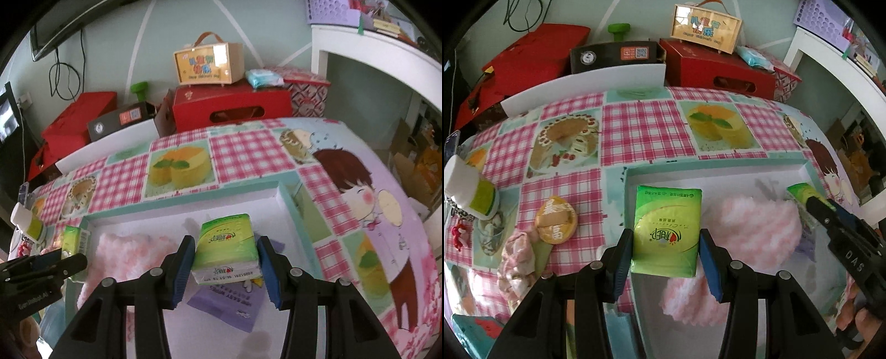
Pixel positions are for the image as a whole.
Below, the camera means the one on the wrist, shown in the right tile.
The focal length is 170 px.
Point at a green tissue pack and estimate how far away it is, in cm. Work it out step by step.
Pixel: (666, 230)
Endpoints: (633, 229), (699, 234)
Span in the image = √((699 − 633)² + (234 − 229)²) = 66 px
Physical span ≈ 4.3 cm
Distance = focal length × physical span ÷ span in the image = 170 × 4.3 ÷ 66 = 11.1 cm
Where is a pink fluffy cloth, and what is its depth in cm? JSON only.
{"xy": [753, 221], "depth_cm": 12.1}
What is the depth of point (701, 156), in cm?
21.4
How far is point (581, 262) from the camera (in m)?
0.14
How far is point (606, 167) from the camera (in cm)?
19.4
